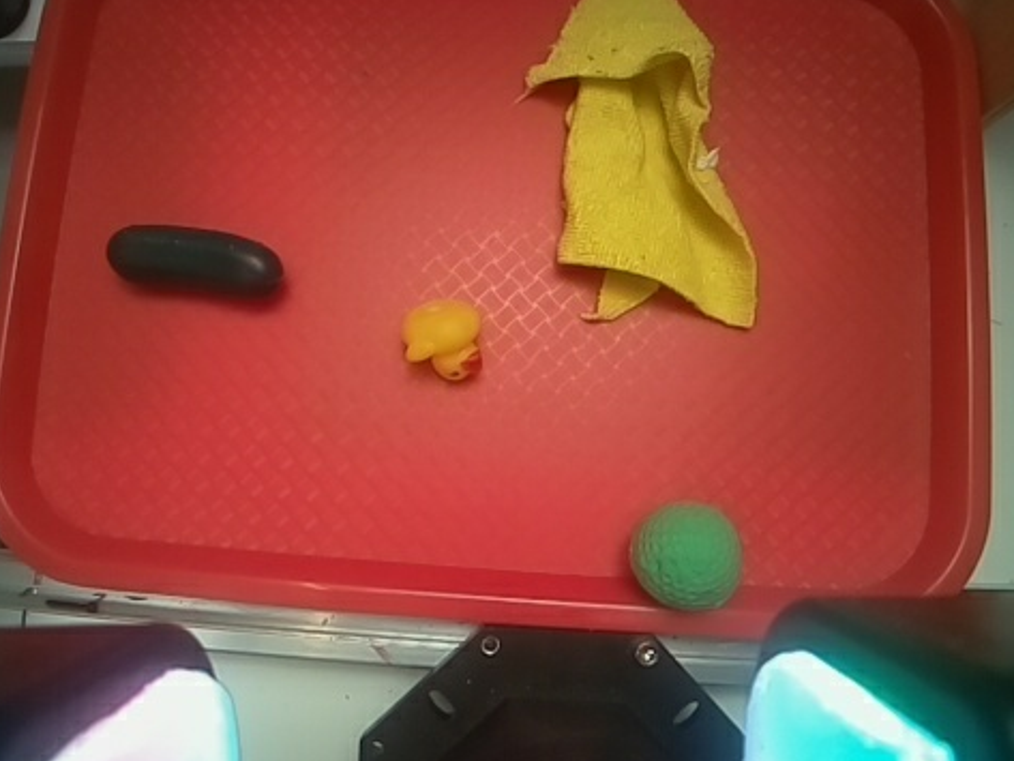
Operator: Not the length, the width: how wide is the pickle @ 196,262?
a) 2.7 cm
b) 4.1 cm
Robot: a) 2.7 cm
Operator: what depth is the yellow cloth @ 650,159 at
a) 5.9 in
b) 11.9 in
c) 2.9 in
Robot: b) 11.9 in
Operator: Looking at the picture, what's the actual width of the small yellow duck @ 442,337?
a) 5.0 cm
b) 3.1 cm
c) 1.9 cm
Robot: b) 3.1 cm
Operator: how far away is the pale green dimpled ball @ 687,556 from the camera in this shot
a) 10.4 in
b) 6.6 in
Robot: a) 10.4 in
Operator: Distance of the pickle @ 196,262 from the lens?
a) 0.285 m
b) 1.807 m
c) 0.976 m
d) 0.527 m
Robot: a) 0.285 m
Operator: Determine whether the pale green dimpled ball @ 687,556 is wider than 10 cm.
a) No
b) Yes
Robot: a) No
